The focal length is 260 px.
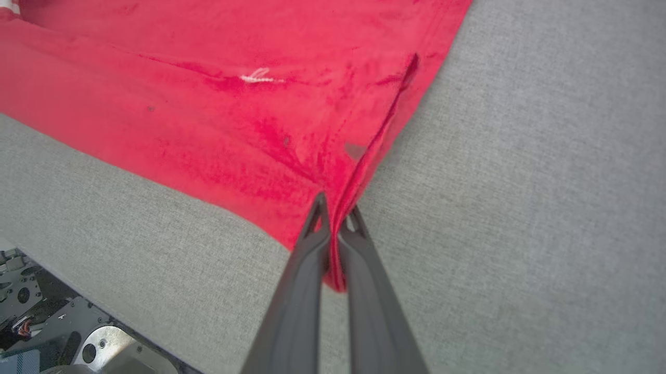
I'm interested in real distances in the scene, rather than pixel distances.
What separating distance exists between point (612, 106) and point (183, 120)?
0.279 metres

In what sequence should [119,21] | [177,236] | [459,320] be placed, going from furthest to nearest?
[119,21] → [177,236] → [459,320]

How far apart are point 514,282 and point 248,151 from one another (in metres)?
0.174

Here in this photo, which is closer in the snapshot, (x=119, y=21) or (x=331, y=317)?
(x=331, y=317)

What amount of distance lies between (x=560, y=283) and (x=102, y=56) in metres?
0.340

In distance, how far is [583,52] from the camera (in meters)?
0.162

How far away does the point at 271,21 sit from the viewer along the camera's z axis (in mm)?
176

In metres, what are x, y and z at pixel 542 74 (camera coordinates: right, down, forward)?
(0.138, -0.071, 0.160)

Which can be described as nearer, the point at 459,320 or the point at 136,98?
the point at 459,320

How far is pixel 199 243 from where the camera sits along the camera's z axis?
16.2cm

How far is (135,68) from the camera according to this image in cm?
17.8

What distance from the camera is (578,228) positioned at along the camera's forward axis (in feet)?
0.464

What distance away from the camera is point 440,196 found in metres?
0.149

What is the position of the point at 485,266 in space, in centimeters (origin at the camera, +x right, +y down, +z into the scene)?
(8.8, 4.7, 14.2)

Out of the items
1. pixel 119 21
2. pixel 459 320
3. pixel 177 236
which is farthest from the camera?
pixel 119 21

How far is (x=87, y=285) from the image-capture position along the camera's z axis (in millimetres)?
178

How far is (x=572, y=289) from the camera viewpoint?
13.7cm

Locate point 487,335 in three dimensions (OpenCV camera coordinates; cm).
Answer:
(8.8, 8.5, 13.8)

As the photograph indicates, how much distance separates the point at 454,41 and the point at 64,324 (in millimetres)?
652

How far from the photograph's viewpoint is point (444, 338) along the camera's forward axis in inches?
5.53

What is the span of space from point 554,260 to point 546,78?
0.115 meters

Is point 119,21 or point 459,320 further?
point 119,21

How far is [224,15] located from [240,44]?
0.028m
